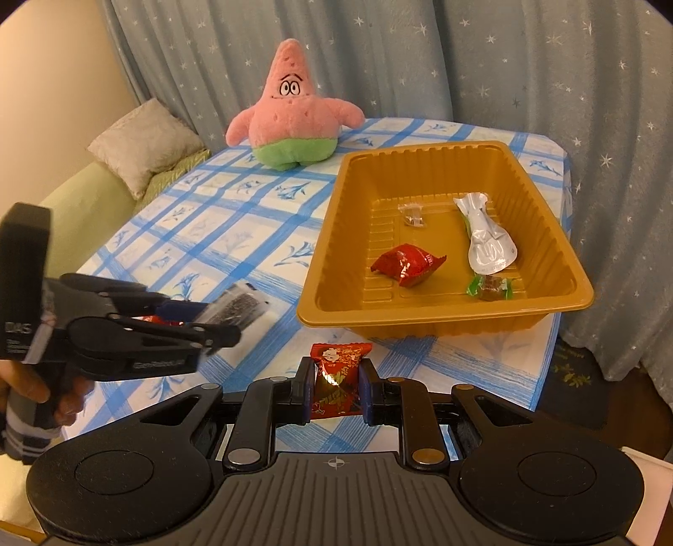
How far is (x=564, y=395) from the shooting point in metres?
0.811

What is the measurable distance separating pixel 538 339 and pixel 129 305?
1.107ft

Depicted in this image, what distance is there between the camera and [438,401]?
0.087m

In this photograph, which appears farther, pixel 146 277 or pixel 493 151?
pixel 146 277

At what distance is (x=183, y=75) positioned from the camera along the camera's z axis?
999mm

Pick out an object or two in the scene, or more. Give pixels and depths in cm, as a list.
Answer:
- red wrapped snack (406, 263): 27.3 cm
- pink starfish plush (292, 114): 46.5 cm
- red patterned candy packet (339, 378): 13.3 cm
- silver-white sachet (484, 235): 29.0 cm
- orange plastic tray (332, 252): 27.5 cm
- cushion (143, 143): 109.2 cm

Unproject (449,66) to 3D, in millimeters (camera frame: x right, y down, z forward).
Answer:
(261, -518, 556)

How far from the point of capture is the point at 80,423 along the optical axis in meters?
0.264

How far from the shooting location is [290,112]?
0.464 m

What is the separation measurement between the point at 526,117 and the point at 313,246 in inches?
22.54

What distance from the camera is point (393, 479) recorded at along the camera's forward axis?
51 millimetres

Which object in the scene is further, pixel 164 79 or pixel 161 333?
pixel 164 79

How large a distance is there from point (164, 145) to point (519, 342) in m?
1.466

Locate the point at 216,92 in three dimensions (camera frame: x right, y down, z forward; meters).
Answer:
(-0.464, -0.771, 0.984)

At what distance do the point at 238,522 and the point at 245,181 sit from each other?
2.019ft

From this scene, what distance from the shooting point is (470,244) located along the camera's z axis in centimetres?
31.8

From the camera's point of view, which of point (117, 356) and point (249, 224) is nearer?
point (117, 356)

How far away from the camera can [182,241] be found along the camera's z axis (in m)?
0.483
